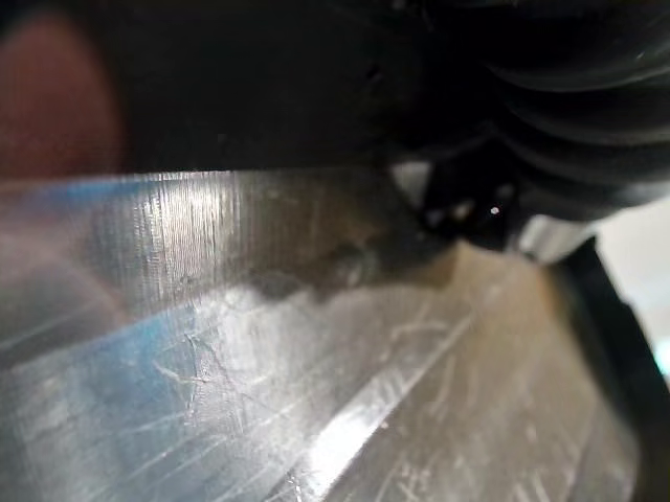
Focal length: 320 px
Q: So how far away from us is the surface at column 83, row 134 in this picture, in centimetres?
A: ~4.4 cm.
Q: Checking: how far is the surface at column 115, row 347 from my camera right now, in centimetres?
A: ~3.8 cm.
Q: Can you tell how far the surface at column 226, row 39 is from the camera, in centimetres?
A: ~4.6 cm.
Q: Give me the depth of the surface at column 307, row 64. Measure in centimetres.
A: ~5.3 cm.
Q: How far is the surface at column 90, row 175 from where the picture was taken, in centimetres?
A: ~4.1 cm.
Q: Find the depth of the surface at column 244, row 24. Measure in centimetres.
A: ~4.6 cm.
Q: Tell me the distance from the camera to the surface at column 27, row 260. Measure in centimetres.
A: ~3.5 cm.
